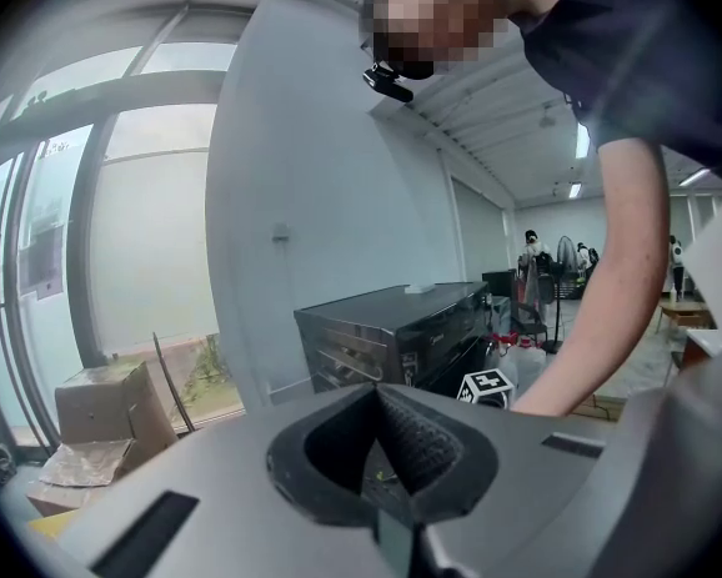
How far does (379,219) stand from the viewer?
141.5 centimetres

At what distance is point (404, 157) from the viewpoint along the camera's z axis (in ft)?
5.38

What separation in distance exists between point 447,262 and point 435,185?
3.101ft

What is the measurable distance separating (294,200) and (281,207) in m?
0.09

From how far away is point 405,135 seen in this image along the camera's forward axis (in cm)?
167.4

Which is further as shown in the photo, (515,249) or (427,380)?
(515,249)

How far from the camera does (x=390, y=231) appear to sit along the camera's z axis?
148.7 cm

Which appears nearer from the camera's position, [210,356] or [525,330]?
[210,356]

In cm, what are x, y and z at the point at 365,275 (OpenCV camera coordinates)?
(3.0, -9.8, 132.7)

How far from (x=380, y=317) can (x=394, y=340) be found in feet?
0.35

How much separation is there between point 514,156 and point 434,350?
3993 millimetres

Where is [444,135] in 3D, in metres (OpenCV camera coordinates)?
(1.096, -2.088, 1.972)

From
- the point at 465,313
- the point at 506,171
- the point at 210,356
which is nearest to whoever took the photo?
the point at 465,313

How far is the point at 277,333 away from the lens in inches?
38.01

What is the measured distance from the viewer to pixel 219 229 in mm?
792

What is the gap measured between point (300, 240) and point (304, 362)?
2.345ft

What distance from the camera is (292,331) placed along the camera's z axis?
1014mm

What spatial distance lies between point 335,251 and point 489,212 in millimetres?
4215

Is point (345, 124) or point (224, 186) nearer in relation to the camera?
point (224, 186)

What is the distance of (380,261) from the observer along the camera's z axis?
141.4 centimetres

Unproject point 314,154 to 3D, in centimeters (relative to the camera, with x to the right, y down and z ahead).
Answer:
(-32.4, -90.6, 108.9)

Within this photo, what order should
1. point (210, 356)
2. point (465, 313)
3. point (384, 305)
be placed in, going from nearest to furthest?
1. point (465, 313)
2. point (384, 305)
3. point (210, 356)

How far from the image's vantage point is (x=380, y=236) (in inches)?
55.91
